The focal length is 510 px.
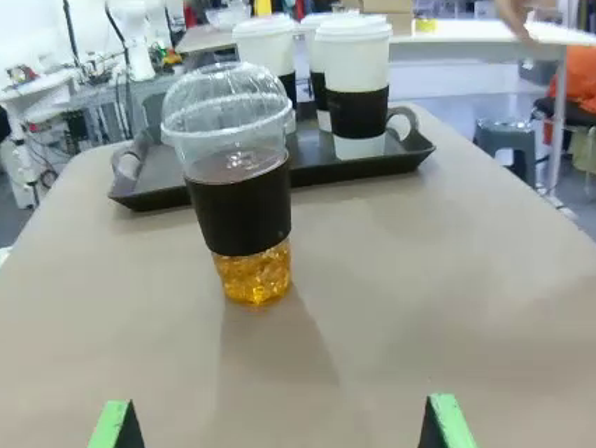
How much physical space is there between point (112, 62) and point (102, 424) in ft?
8.82

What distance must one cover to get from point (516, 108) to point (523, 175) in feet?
6.26

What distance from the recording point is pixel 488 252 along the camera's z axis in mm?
422

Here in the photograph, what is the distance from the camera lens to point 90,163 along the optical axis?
0.76 metres

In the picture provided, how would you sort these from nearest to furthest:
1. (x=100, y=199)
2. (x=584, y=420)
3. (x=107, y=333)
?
(x=584, y=420)
(x=107, y=333)
(x=100, y=199)

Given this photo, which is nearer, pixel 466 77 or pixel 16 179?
pixel 16 179

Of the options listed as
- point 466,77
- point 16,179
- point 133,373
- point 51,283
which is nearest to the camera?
point 133,373

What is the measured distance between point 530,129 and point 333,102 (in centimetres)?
191.6

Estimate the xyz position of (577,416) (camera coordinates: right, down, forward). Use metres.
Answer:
(0.167, 0.111, 0.254)

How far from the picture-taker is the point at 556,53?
76.65 inches

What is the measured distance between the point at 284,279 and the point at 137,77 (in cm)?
216.8

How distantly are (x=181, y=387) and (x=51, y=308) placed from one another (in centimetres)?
17.6

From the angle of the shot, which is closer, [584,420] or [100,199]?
[584,420]

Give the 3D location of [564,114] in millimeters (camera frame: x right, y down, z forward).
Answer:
(1383, -595, 2354)

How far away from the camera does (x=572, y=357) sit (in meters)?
0.30

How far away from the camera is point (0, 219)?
111.70 inches

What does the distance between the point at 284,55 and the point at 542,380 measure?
1.788 ft

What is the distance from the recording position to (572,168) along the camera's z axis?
2.73m

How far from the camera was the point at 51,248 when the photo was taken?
51.4 centimetres

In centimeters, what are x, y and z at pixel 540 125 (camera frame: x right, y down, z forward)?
(134.1, -56.7, 256.0)

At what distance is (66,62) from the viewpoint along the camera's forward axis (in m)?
2.33

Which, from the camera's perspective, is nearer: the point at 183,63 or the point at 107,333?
the point at 107,333

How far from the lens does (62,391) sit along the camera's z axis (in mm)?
317
